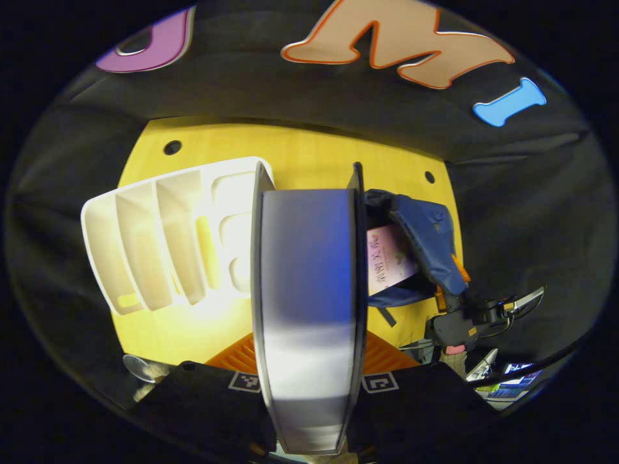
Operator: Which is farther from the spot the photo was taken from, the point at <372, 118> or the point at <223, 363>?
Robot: the point at <372, 118>
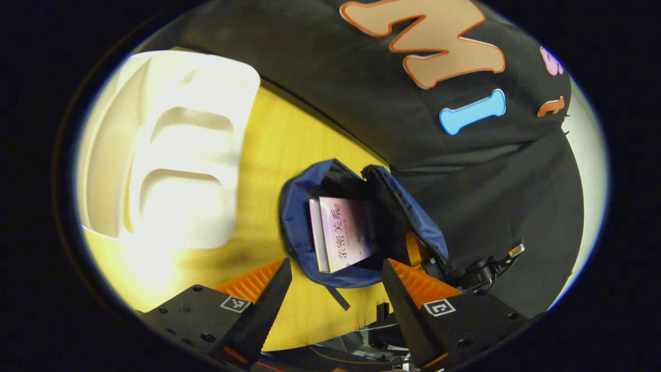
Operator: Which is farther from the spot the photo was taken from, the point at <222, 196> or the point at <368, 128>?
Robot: the point at <368, 128>
